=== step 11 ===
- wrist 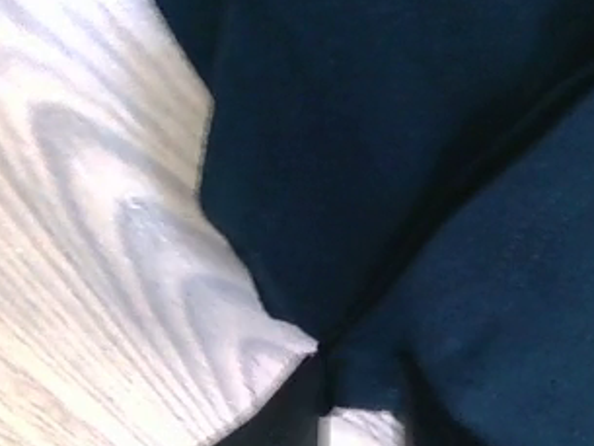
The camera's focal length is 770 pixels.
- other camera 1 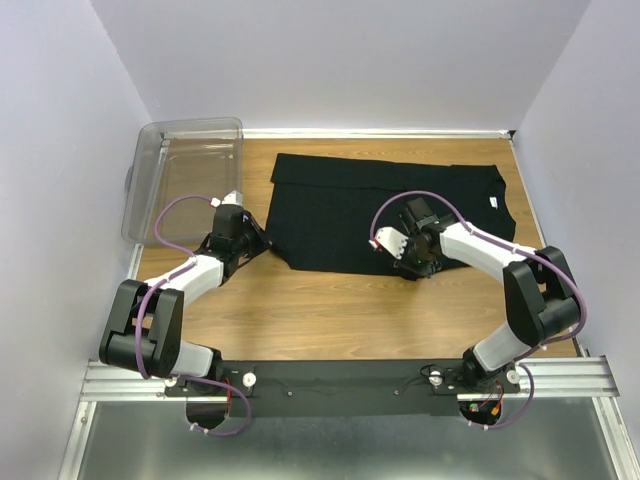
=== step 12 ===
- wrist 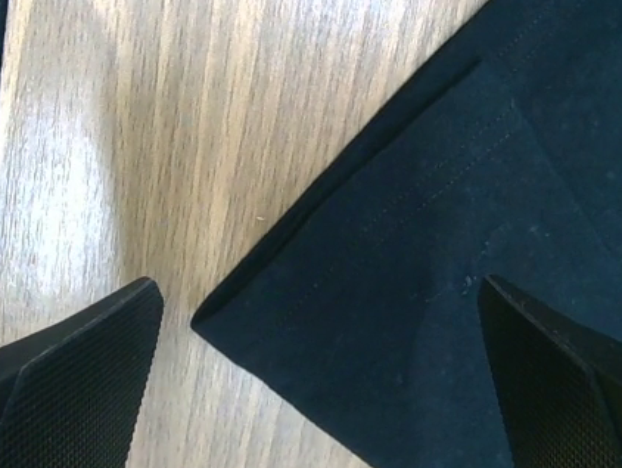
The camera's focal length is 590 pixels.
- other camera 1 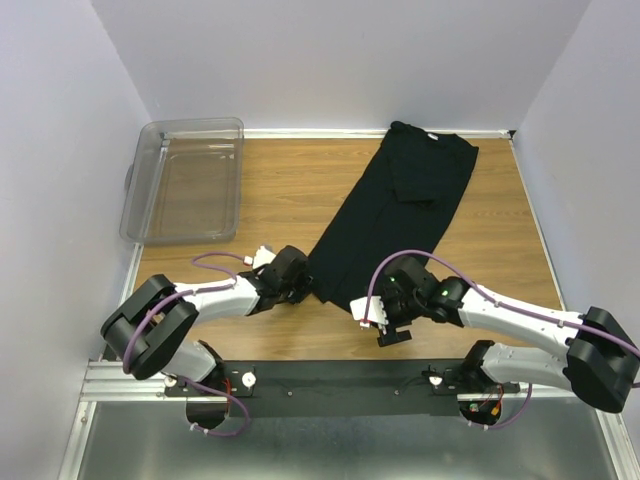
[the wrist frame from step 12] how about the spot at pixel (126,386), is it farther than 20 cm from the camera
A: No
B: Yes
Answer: A
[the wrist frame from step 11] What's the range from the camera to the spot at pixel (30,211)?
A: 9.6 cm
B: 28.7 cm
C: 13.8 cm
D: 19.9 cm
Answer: C
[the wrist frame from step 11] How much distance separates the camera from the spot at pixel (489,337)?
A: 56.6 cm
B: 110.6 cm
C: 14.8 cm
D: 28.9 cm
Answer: C
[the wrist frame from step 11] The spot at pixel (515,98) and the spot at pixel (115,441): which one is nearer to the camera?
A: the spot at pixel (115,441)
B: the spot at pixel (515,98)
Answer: B
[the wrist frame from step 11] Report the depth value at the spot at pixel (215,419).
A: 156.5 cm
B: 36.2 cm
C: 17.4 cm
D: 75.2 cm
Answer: C
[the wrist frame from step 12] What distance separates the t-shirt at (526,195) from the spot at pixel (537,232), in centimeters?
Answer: 1.3 cm
